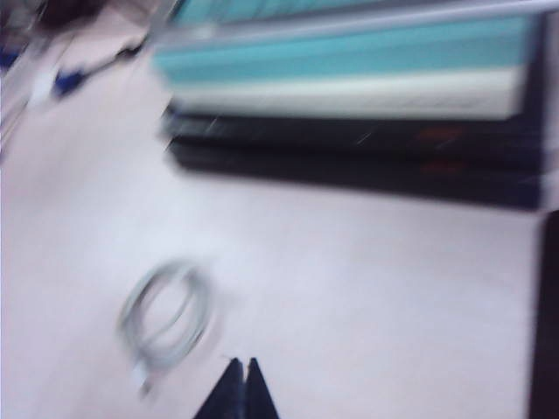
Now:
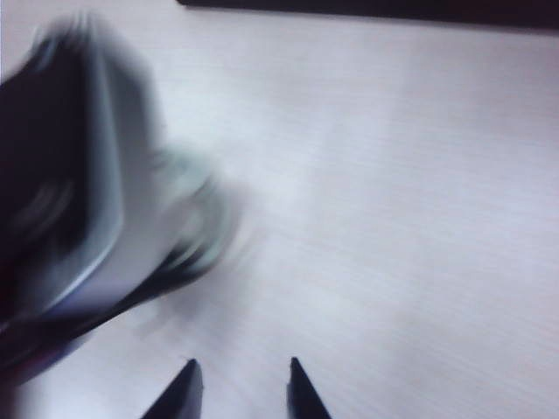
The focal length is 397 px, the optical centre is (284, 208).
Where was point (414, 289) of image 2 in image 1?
[346, 388]
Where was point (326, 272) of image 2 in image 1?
[282, 375]
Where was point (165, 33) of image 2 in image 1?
[171, 187]
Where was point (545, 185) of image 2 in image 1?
[434, 305]
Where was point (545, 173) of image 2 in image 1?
[434, 297]
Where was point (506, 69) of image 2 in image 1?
[405, 223]
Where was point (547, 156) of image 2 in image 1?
[434, 284]
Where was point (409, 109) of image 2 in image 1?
[342, 248]
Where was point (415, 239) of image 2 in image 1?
[347, 347]
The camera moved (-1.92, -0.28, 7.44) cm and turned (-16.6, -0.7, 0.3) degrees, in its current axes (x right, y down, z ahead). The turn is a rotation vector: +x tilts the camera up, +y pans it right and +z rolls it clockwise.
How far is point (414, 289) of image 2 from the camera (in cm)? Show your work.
In image 1: (346, 388)
Lens distortion: small
Without the rotation = (346, 388) rotated by (16.6, 0.7, -0.3) degrees = (346, 262)
Parallax in x = 346 − 414 = -68 px
Pixels from centre = 346 − 284 = 62 px
Depth = (focal length × move right − pixels from centre × move ahead) / parallax = (397 × (-1.92) − 62 × 7.44) / (-68) = (-762.24 − 461.28) / (-68) = -1223.52 / (-68) = 18.0 cm
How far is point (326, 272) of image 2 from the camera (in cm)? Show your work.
In image 1: (282, 375)
Lens distortion: small
Without the rotation = (282, 375) rotated by (16.6, 0.7, -0.3) degrees = (287, 251)
Parallax in x = 287 − 326 = -39 px
Pixels from centre = 287 − 284 = 3 px
Depth = (focal length × move right − pixels from centre × move ahead) / parallax = (397 × (-1.92) − 3 × 7.44) / (-39) = (-762.24 − 22.32) / (-39) = -784.56 / (-39) = 20.1 cm
